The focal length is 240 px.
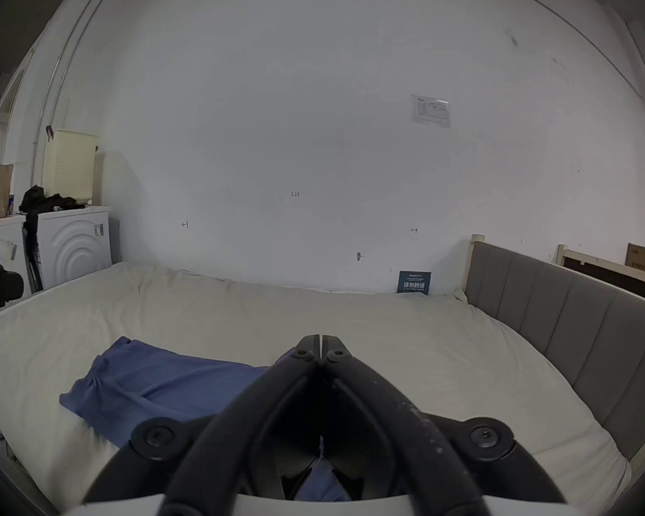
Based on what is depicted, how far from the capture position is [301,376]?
8.1 centimetres

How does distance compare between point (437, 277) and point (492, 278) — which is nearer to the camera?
point (492, 278)

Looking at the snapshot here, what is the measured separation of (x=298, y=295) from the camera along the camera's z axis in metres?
1.06

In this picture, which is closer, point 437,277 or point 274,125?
point 274,125

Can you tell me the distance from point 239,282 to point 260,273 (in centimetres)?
13.1

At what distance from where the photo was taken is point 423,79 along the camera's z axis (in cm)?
93.8

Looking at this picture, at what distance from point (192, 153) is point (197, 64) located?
1.988ft

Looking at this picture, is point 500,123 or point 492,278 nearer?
point 492,278

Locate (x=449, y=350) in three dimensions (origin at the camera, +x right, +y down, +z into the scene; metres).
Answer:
(0.390, 0.296, 0.632)

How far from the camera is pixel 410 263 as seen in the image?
1.17 meters

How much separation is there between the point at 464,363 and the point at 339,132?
1.10 meters

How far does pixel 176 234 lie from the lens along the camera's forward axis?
3.982ft

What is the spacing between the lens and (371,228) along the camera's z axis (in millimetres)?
1140

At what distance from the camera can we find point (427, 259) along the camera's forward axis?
115.5 centimetres

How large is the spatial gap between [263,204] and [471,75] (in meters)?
1.42

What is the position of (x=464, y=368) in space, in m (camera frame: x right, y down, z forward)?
(0.391, 0.319, 0.538)

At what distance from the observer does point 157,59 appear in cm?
95.4

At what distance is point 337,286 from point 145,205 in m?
1.28

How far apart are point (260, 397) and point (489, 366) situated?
730 mm

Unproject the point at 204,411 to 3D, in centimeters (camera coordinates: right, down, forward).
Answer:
(-23.9, 32.1, 38.2)

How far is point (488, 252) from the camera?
2.951 ft
